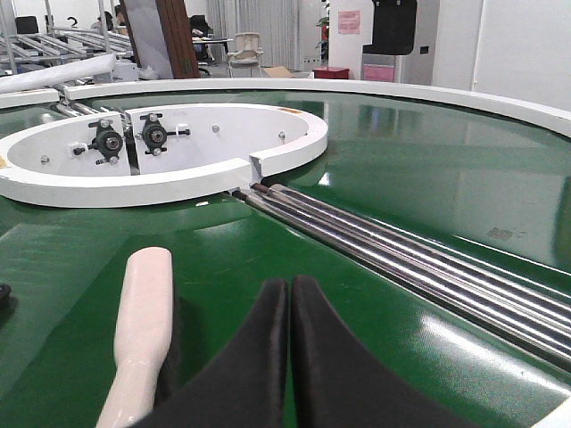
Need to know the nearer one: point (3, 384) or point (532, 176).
point (3, 384)
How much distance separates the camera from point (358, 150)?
88.7 cm
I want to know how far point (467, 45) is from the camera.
341.6 cm
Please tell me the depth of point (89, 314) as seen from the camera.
40.4 cm
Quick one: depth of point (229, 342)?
8.5 cm
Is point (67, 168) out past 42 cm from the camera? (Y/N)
Y
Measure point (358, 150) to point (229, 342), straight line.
82.6 cm
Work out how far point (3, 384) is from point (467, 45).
371.9 cm
